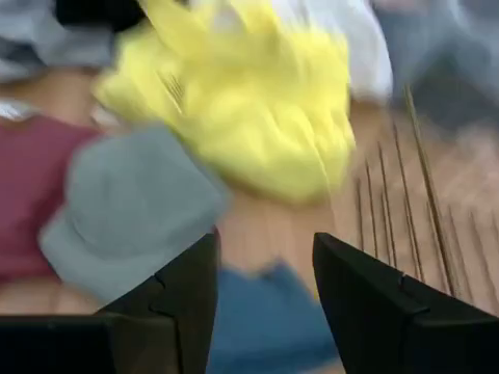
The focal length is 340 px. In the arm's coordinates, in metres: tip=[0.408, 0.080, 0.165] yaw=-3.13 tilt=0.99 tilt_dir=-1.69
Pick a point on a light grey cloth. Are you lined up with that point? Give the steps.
Light grey cloth: pixel (146, 201)
Spot straight below the gripper: (203, 347)
Error right in the image ≈ -0.053 m
Error up in the image ≈ 0.087 m
Image right, in the arm's axes = (cos(yaw), sin(yaw)) = (cos(-3.13), sin(-3.13)) = (-1.000, -0.012)
Image up, in the arm's axes = (-sin(yaw), cos(yaw)) = (0.012, -1.000)
Move = error right * image right + error up * image up = -0.053 * (-1.000, -0.012) + 0.087 * (0.012, -1.000) = (0.054, -0.086) m
Target = tip + move = (0.408, 0.080) + (0.054, -0.086) = (0.462, -0.006) m
Length of the move = sqrt(0.054^2 + (-0.086)^2) = 0.102 m
Lined up (within 0.02 m)? 0.102 >= 0.02, so no
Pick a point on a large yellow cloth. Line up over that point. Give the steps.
Large yellow cloth: pixel (225, 73)
Spot straight below the gripper: (203, 347)
Error right in the image ≈ -0.002 m
Error up in the image ≈ 0.205 m
Image right, in the arm's axes = (cos(yaw), sin(yaw)) = (cos(-3.13), sin(-3.13)) = (-1.000, -0.012)
Image up, in the arm's axes = (-sin(yaw), cos(yaw)) = (0.012, -1.000)
Move = error right * image right + error up * image up = -0.002 * (-1.000, -0.012) + 0.205 * (0.012, -1.000) = (0.004, -0.205) m
Target = tip + move = (0.408, 0.080) + (0.004, -0.205) = (0.412, -0.125) m
Length of the move = sqrt(0.004^2 + (-0.205)^2) = 0.205 m
Lined up to begin with (within 0.02 m)? 0.205 >= 0.02, so no
